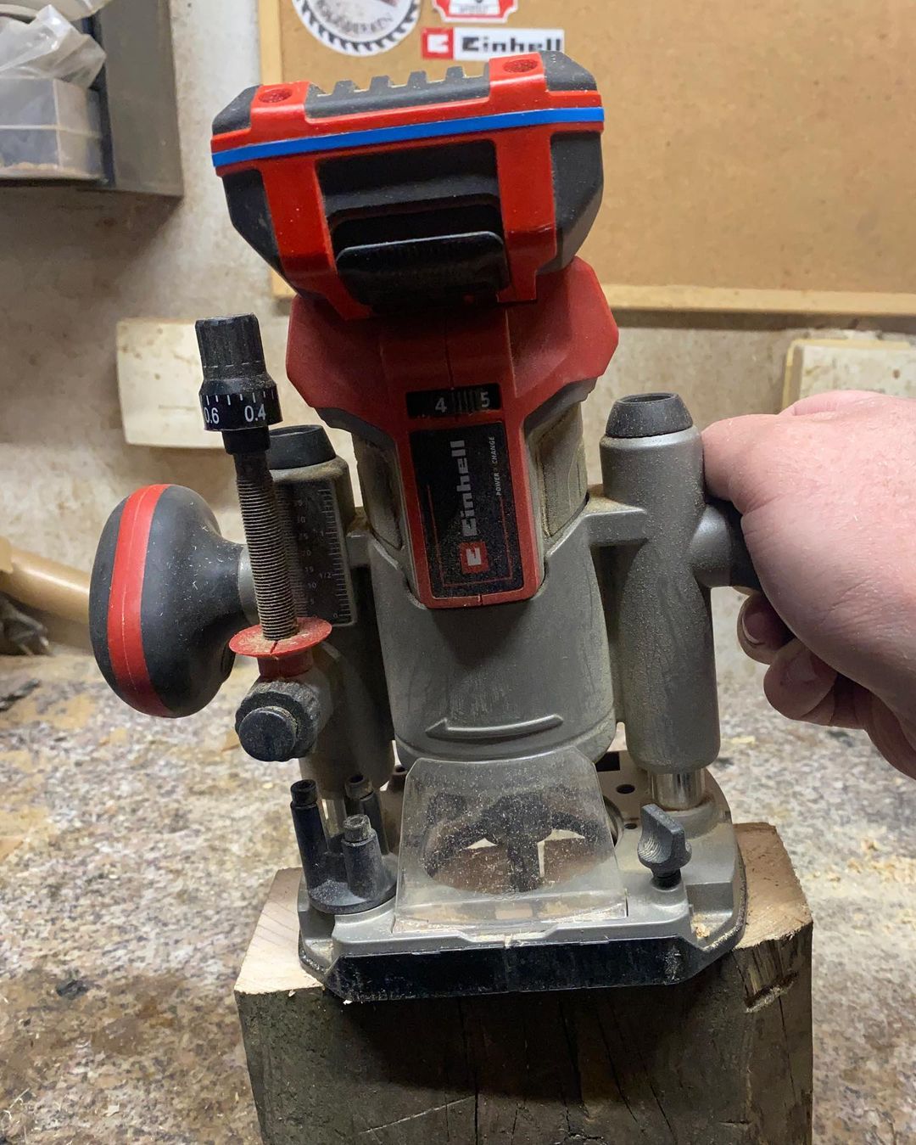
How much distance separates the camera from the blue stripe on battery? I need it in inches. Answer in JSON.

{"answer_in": 14.3}

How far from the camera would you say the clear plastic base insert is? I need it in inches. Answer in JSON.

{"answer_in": 18.0}

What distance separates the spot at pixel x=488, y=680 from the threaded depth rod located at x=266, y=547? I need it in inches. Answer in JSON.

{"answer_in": 3.2}

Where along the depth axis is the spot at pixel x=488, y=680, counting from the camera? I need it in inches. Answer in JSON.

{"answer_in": 17.6}

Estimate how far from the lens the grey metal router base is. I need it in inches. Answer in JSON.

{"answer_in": 17.0}

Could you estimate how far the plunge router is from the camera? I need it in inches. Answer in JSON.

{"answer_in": 16.9}

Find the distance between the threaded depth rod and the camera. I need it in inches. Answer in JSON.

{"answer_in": 16.6}

